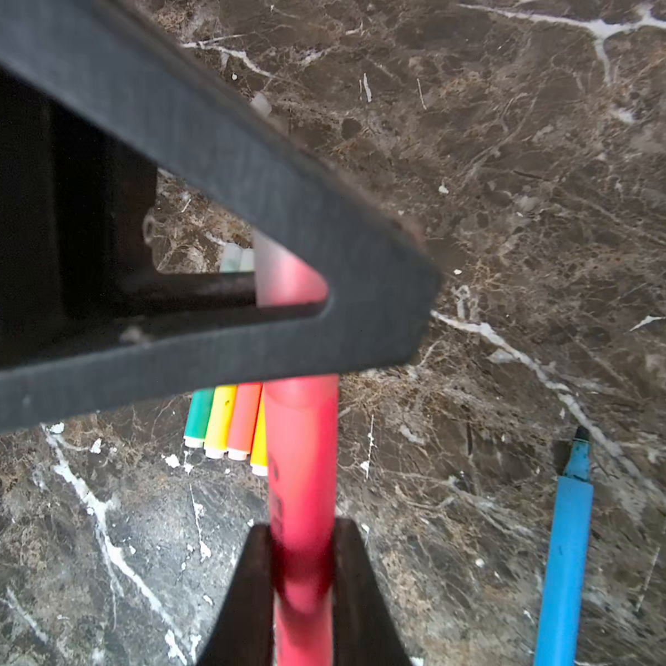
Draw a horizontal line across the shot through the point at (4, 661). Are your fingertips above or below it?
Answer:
above
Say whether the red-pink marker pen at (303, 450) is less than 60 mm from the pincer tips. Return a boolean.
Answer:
true
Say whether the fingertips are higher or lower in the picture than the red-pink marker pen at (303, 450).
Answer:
lower
